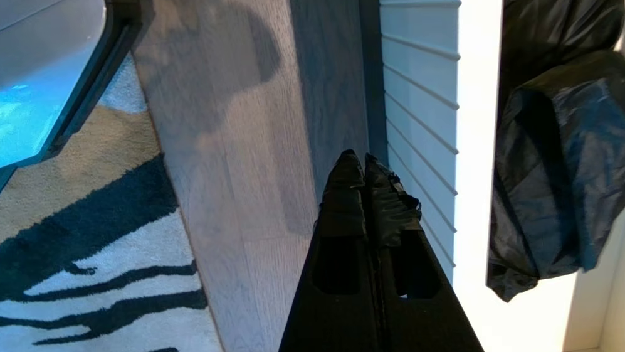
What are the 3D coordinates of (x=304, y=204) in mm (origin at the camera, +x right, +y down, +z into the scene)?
(-12, 47, 648)

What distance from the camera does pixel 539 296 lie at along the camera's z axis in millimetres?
375

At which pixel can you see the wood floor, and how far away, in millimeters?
(246, 153), 610 millimeters

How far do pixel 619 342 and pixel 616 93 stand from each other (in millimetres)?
307

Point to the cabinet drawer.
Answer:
(422,122)

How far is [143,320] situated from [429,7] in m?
0.700

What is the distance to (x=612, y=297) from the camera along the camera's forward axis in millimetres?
368

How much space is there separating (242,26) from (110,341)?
0.579m

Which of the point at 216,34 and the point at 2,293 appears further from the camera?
the point at 2,293

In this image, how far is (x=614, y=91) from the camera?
0.184m

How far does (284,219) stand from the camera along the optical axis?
654mm

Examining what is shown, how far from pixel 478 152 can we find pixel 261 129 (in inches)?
17.66

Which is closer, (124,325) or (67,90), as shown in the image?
(67,90)

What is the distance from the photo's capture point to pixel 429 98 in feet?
0.664

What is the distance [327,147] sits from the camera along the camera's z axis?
0.615 meters

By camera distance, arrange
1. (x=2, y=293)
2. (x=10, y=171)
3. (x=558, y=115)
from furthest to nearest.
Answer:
(x=2, y=293)
(x=10, y=171)
(x=558, y=115)

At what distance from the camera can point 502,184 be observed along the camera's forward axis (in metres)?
0.237

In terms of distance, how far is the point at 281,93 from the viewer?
58.0cm

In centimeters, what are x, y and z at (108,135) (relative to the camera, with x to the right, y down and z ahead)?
(-28.8, -5.7, 58.0)
